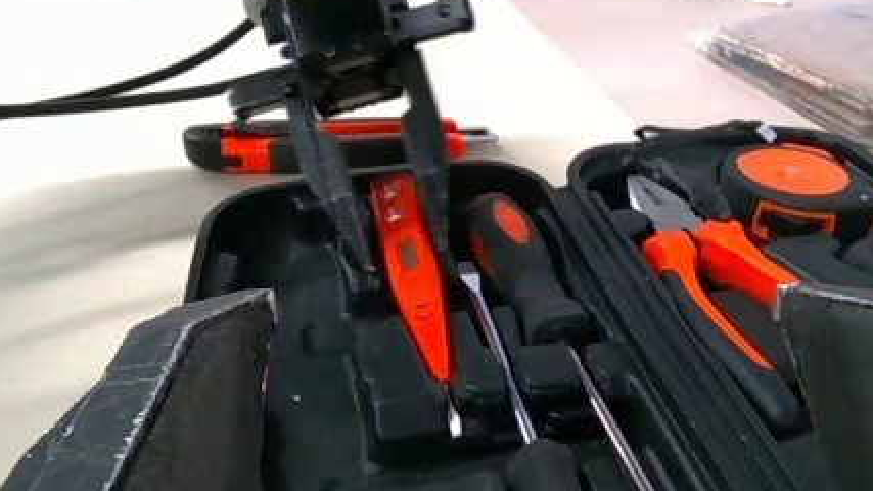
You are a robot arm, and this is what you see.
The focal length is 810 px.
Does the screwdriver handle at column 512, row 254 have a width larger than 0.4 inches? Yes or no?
yes
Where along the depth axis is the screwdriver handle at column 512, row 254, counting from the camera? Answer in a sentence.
The screwdriver handle at column 512, row 254 lies at roughly 30.1 centimeters from the camera.
